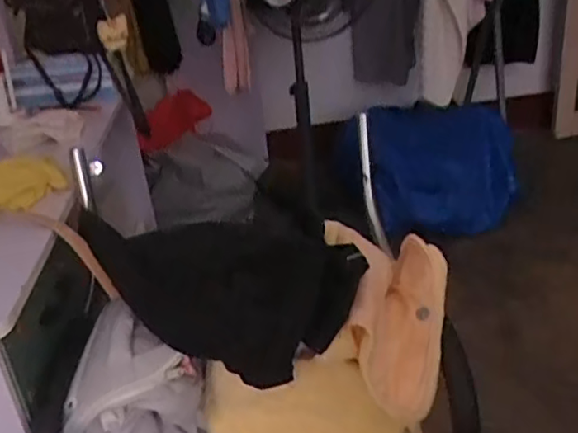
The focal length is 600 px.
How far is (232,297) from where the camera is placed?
2.458 feet

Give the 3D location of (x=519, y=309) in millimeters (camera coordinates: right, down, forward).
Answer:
(604, 244, 1590)

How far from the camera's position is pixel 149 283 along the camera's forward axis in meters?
0.785

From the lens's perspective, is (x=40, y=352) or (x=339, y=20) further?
(x=339, y=20)

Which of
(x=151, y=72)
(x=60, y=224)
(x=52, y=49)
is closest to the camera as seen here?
(x=60, y=224)

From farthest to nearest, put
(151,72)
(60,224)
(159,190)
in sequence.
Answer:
(151,72) → (159,190) → (60,224)

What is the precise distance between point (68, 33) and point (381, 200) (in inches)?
44.34

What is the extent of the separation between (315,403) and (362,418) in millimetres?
61

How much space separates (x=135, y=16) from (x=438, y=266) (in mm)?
1705

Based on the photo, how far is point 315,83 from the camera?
2131mm

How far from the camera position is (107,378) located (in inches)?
28.60

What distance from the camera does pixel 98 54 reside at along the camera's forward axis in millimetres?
1432

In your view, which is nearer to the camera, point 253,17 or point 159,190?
point 253,17

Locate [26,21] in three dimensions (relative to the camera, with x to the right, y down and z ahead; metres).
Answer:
(-0.623, -0.463, 1.420)

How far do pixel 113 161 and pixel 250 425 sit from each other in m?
1.024

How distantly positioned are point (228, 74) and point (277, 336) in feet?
4.998

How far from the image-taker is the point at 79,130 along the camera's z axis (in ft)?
3.880

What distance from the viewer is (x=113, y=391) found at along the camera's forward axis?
0.721 metres

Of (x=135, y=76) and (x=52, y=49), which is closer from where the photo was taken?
(x=52, y=49)

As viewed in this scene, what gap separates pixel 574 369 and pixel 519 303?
212mm

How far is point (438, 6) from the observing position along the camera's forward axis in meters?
1.940

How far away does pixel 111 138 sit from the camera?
157.6 cm

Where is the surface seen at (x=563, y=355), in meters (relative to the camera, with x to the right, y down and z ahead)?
(0.710, 0.359, 1.574)
